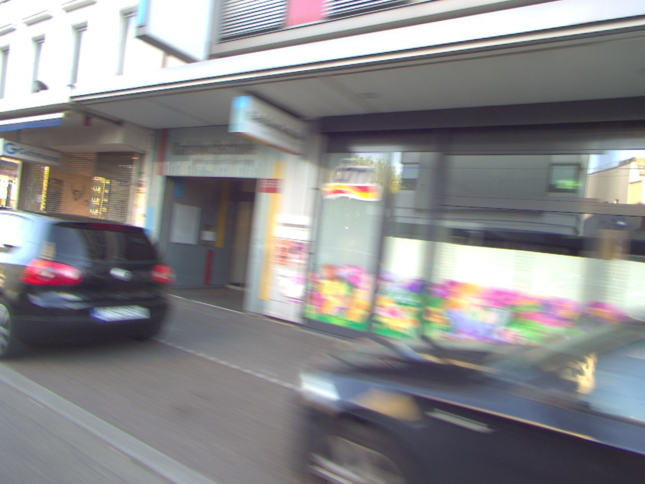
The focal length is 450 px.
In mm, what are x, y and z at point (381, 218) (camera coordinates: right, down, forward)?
(900, -340, 6722)

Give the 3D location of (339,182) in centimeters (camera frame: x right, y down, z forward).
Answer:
(28, -94, 728)

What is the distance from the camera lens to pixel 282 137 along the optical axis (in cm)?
718

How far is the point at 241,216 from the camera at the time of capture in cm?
1214

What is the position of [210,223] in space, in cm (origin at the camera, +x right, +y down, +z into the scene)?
(-270, -42, 1105)

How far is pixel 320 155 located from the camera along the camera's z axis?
755 cm

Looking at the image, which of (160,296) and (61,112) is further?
(61,112)

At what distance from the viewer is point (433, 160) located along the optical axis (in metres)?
7.13

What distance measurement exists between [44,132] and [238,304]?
6.98 meters

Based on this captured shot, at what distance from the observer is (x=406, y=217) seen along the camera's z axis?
731 centimetres

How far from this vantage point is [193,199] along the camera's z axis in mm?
10618

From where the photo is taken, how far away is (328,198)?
289 inches

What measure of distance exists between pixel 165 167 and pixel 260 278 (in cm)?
360

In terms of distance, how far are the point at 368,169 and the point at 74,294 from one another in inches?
168

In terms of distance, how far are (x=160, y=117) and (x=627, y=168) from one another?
8.07m

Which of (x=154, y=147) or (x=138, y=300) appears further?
(x=154, y=147)

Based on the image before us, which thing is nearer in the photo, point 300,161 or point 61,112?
point 300,161

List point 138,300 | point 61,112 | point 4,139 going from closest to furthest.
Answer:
point 138,300 < point 61,112 < point 4,139

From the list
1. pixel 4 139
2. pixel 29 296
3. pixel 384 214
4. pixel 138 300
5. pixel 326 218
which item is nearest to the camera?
pixel 29 296

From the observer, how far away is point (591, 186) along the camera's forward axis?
23.9 feet

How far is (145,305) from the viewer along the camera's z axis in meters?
5.06

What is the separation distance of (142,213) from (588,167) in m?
8.82

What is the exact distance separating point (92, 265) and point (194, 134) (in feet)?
17.3
